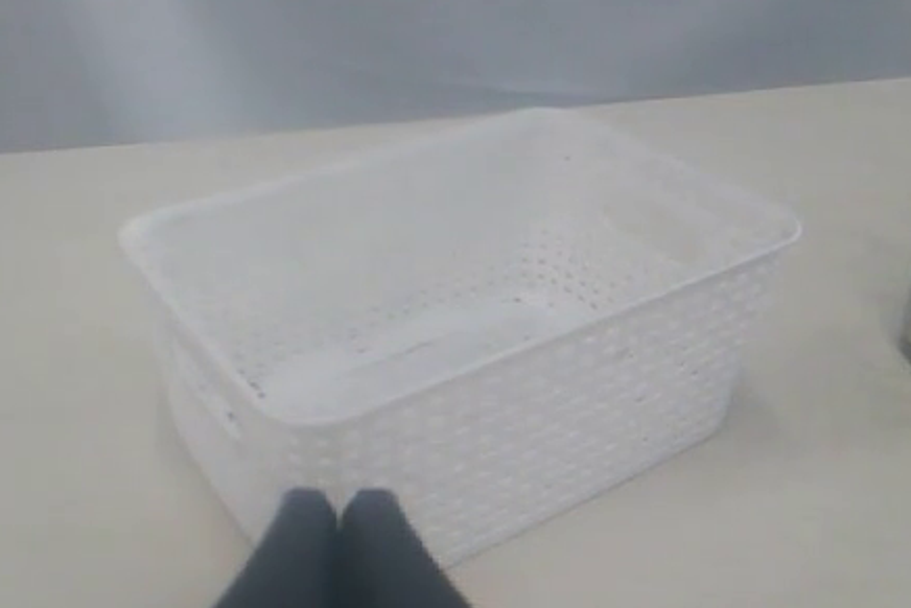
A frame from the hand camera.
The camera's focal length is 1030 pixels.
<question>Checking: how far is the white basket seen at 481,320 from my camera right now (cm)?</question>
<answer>The depth is 51.1 cm.</answer>
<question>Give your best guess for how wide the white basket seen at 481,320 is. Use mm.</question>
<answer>Probably around 235 mm.</answer>
